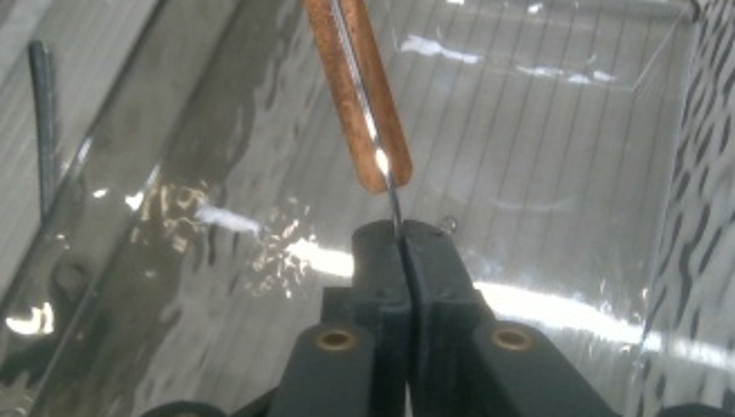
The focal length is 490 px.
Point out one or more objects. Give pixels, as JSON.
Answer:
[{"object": "wooden-handled knife", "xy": [355, 81]}]

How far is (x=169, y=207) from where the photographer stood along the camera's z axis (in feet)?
0.474

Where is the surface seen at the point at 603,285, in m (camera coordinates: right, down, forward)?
(0.085, 0.028, 0.177)

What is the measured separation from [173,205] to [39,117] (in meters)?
0.155

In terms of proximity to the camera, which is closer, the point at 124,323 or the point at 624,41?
the point at 124,323

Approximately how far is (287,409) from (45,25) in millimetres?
303

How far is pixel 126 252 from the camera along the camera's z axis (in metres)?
0.132

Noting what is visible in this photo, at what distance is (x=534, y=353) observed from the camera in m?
0.067

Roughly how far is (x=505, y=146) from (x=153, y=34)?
0.138m

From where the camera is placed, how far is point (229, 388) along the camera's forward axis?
180 mm

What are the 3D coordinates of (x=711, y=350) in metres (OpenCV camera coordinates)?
(0.086, 0.036, 0.122)

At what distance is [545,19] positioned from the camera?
8.84 inches

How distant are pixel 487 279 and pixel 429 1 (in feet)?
0.457

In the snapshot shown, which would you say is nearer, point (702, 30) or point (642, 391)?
point (642, 391)

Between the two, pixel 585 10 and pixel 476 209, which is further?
pixel 585 10

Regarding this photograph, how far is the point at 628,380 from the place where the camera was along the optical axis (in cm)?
16.5

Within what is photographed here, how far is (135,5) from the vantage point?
10.54 inches

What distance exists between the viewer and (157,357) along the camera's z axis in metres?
0.155
